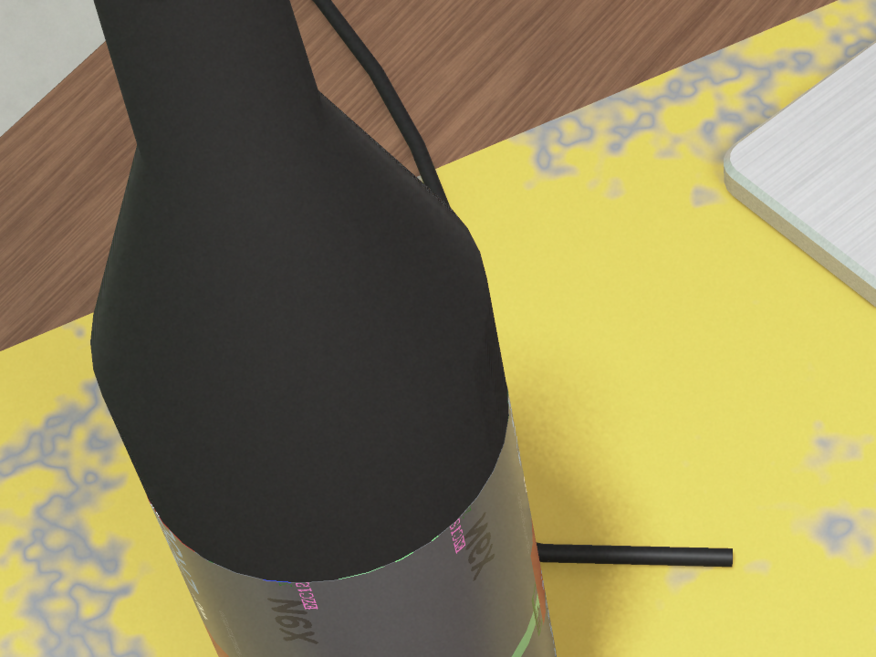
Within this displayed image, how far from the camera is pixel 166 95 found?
1.098 feet

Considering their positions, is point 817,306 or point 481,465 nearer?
point 481,465

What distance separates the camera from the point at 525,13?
27.71 inches

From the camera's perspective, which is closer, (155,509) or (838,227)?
(155,509)

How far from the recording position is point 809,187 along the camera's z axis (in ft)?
2.060

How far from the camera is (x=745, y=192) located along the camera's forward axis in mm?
635

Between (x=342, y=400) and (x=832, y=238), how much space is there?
278mm

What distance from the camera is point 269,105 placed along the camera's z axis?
1.119 feet

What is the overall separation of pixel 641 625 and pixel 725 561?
28mm

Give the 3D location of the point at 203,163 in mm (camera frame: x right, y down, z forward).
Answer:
(-38, -27, 346)

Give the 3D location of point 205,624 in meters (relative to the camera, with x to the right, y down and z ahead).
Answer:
(-0.050, 0.064, 0.460)

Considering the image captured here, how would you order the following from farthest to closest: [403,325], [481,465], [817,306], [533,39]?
[533,39] > [817,306] > [481,465] > [403,325]

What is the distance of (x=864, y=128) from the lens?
639mm

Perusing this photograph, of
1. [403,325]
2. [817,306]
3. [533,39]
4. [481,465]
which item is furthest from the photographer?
[533,39]

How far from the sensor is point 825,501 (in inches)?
22.74

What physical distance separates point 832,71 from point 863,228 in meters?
0.075

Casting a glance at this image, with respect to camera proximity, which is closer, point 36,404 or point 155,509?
point 155,509

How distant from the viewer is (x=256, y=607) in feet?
1.381

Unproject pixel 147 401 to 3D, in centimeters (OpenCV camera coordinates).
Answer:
(-5.2, 1.3, 38.2)

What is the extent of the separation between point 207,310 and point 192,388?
1.7cm

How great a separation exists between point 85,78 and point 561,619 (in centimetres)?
26.4

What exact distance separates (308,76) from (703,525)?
0.865 ft

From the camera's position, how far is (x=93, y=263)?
2.177 ft
